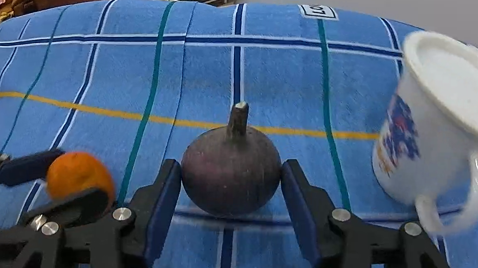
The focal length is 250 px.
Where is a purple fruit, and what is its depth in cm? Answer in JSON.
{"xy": [231, 178], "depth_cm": 10.2}
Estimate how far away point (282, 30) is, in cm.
23.8
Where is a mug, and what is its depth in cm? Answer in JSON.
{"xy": [444, 124], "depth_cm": 9.8}
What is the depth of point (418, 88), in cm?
11.4
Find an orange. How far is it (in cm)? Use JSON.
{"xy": [78, 173], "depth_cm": 13.9}
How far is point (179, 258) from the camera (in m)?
0.132
